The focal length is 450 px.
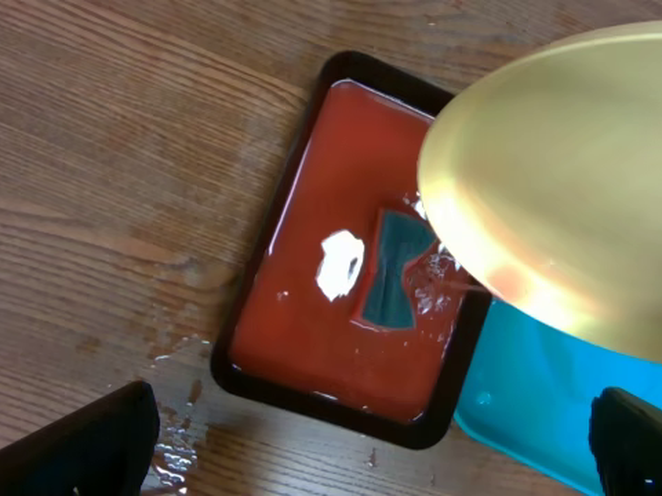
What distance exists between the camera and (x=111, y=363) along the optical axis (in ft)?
1.166

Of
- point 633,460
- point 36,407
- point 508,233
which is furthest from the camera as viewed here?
point 36,407

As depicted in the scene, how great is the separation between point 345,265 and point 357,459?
0.160 m

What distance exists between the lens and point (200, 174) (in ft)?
1.196

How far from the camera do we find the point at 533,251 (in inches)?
8.53

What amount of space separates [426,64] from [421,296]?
0.201m

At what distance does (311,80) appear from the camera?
374 mm

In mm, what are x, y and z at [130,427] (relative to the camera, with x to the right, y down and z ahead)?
(-38, 34, 89)

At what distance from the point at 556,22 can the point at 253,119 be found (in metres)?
0.290

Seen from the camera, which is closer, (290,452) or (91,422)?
(91,422)

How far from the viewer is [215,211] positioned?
0.365 m

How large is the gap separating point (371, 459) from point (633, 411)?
326mm

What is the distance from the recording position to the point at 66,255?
35.6 cm

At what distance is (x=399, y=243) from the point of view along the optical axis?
0.366 m

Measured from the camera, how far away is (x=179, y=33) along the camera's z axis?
36.7 centimetres

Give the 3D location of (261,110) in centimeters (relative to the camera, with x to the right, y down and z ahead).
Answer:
(-5.5, -11.1, 37.0)

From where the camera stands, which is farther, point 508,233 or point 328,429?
point 328,429

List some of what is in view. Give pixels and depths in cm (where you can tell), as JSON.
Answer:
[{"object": "plate", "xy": [622, 194]}, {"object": "white blob", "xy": [342, 262], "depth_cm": 36.5}]
